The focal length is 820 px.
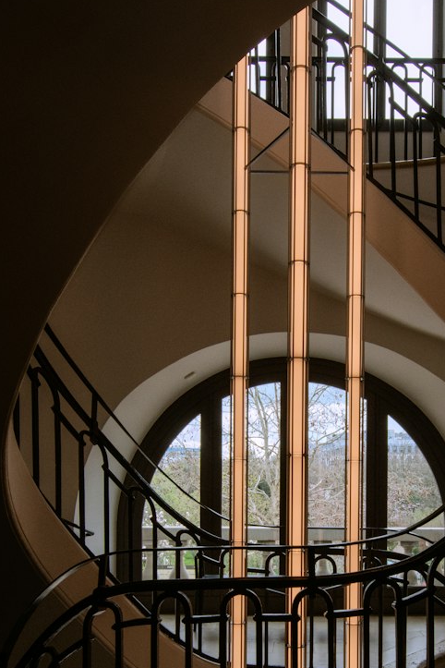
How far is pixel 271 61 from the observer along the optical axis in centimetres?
687

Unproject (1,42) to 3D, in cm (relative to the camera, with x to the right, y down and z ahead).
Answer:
(-57, -75, 238)

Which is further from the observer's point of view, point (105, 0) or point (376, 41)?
point (376, 41)

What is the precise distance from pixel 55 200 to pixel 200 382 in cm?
629

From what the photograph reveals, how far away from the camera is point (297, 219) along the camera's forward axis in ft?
14.5

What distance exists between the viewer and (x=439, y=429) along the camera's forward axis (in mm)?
8995

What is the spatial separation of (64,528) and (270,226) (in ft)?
10.5

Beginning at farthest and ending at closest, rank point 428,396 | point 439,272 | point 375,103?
point 428,396, point 375,103, point 439,272

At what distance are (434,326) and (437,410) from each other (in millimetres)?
1814

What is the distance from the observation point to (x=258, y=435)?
8.95m

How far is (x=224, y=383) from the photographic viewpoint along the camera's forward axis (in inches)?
356

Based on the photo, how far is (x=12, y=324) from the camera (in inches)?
128

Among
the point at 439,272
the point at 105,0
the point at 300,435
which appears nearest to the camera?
the point at 105,0

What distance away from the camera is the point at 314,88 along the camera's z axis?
305 inches

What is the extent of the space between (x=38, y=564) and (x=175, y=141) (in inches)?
129

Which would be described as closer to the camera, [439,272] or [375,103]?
[439,272]

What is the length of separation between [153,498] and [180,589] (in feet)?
6.39

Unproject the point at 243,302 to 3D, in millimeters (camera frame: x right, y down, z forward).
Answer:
(116, -156, 4492)

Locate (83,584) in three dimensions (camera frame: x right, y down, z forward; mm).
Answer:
(-893, 1599, 5170)

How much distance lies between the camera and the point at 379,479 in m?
8.89

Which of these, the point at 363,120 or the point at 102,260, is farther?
the point at 102,260

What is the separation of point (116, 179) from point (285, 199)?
371 centimetres

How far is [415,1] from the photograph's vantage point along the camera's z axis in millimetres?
9283
